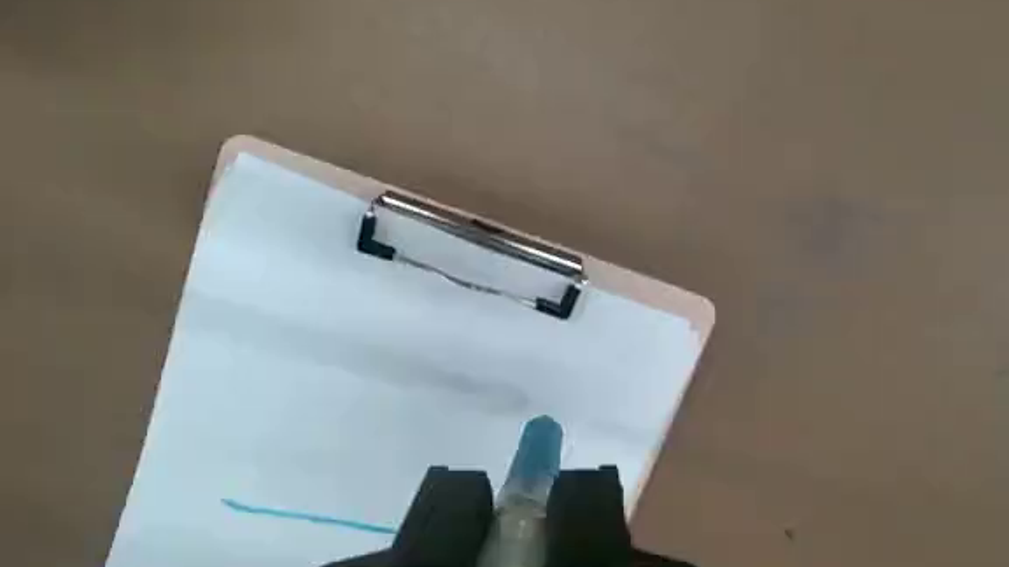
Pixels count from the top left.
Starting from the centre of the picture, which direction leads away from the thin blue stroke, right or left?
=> right
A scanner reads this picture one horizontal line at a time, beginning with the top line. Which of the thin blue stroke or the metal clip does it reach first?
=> the metal clip
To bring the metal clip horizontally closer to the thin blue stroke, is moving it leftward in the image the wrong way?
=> no
